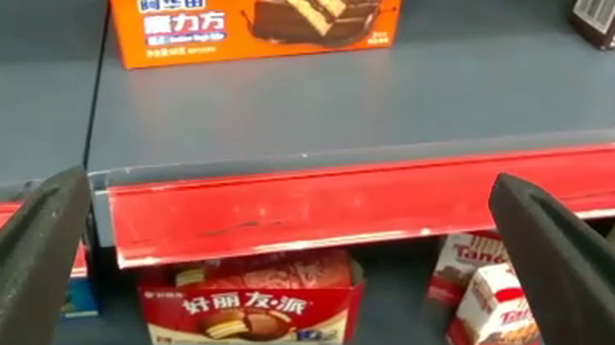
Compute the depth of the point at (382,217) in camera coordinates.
~0.261 m.

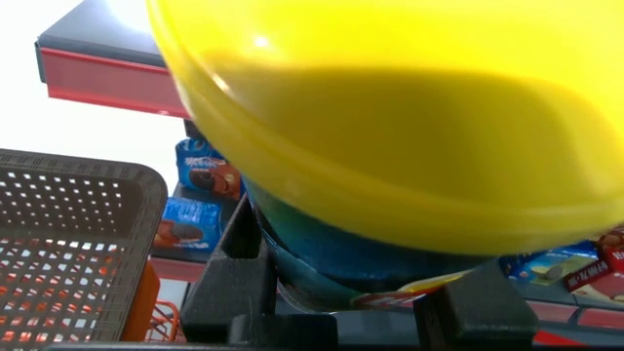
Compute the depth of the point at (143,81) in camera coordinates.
~0.254 m.

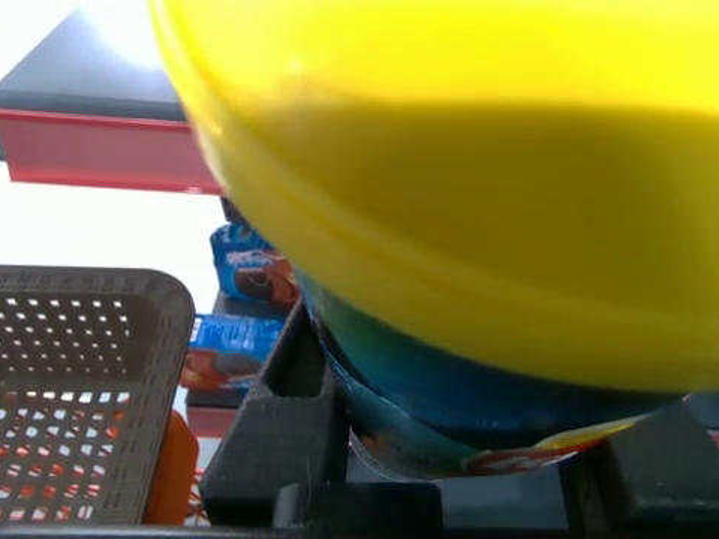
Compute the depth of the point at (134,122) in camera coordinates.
~0.269 m.

